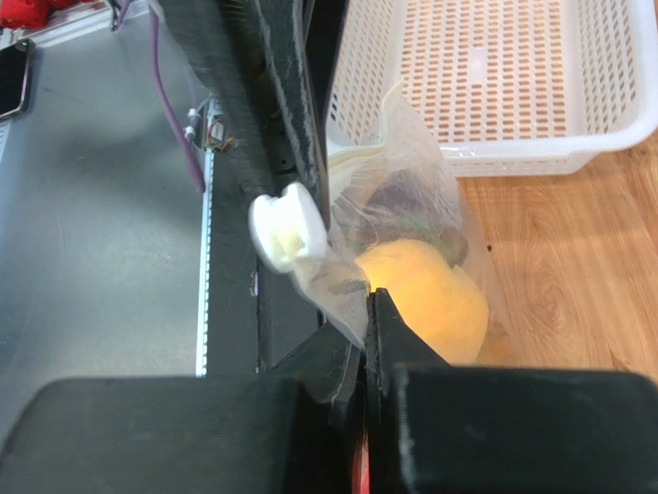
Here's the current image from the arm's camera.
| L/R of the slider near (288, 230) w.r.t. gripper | Left |
